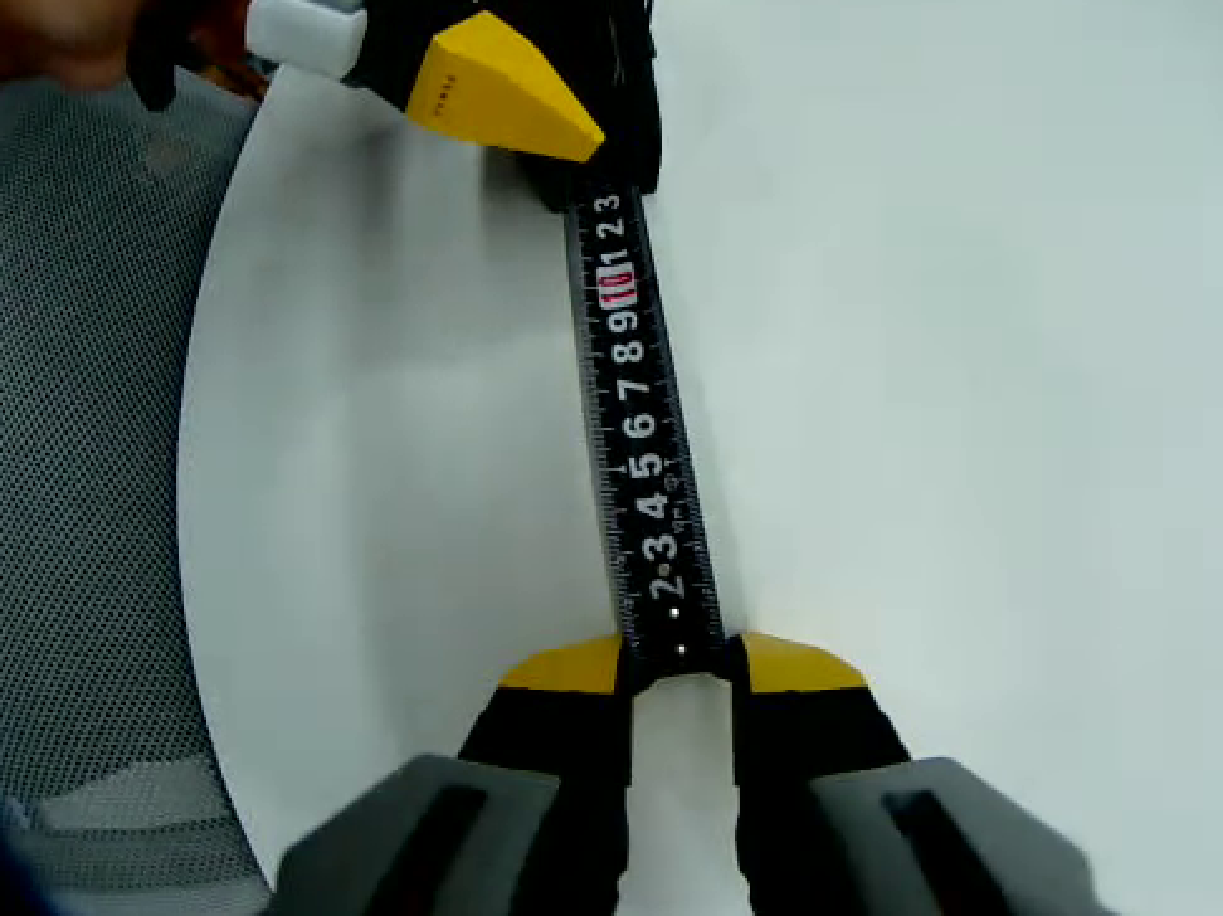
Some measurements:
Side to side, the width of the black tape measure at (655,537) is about 2.3 cm.
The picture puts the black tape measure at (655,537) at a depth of 11.8 cm.
